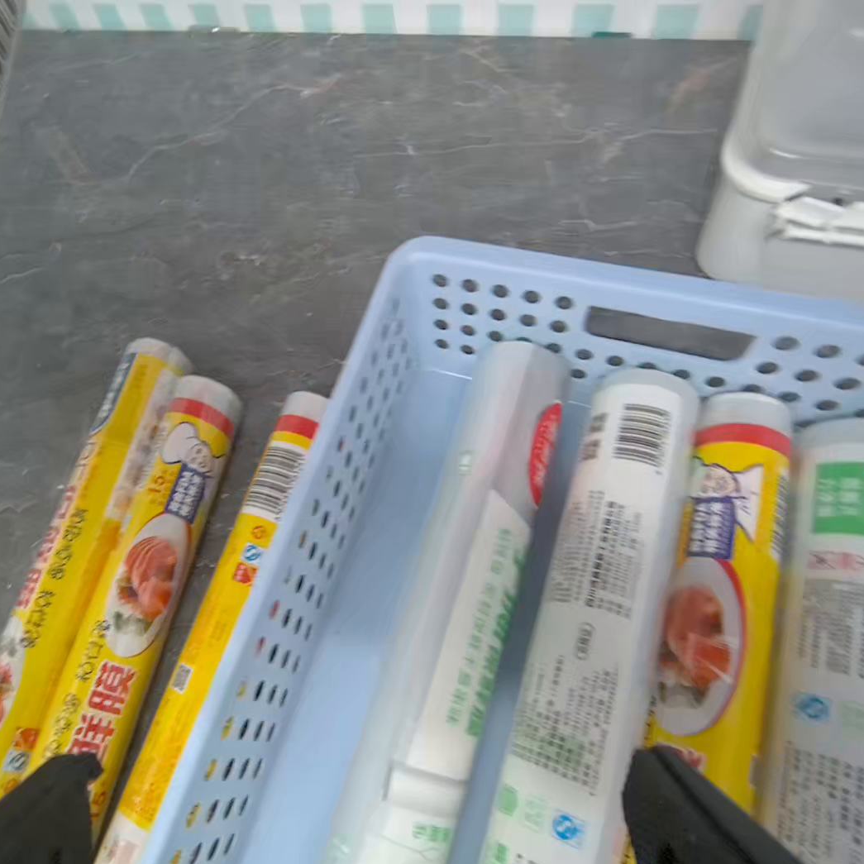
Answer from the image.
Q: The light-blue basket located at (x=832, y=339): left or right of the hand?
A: right
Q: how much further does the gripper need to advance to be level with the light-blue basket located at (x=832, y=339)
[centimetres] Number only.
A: 16.2
